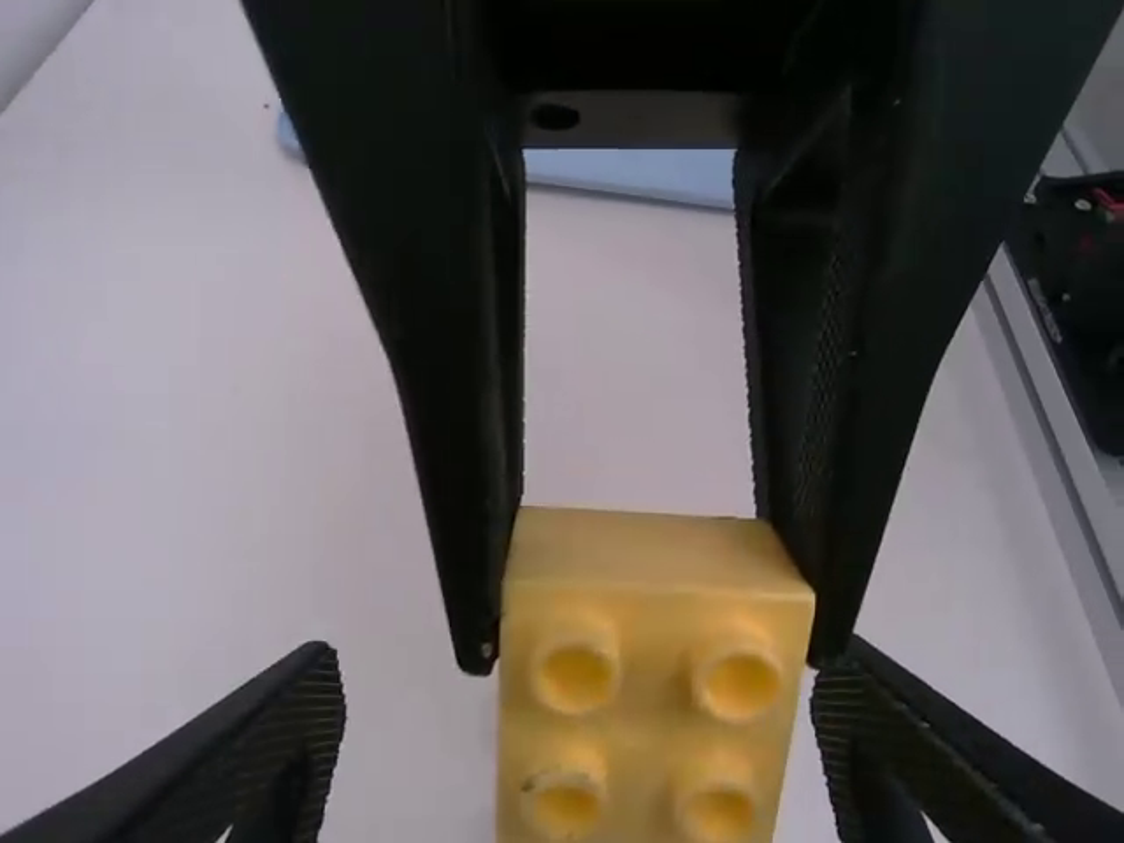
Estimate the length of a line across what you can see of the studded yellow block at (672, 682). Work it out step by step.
Actual size: about 3.1 cm
Opposite edges: (501, 674), (799, 688)
Size in the image = sqrt((799 - 501)^2 + (688 - 674)^2) = 298 px
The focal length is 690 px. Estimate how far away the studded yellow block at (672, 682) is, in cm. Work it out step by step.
Depth = focal length * actual size / size in the image = 690 * 3.1 / 298 = 7.2 cm
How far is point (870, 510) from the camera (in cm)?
6.9
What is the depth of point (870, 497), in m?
0.068
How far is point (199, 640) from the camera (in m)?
0.296
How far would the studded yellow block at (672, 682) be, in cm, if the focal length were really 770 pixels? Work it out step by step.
Depth = focal length * actual size / size in the image = 770 * 3.1 / 298 = 8.0 cm
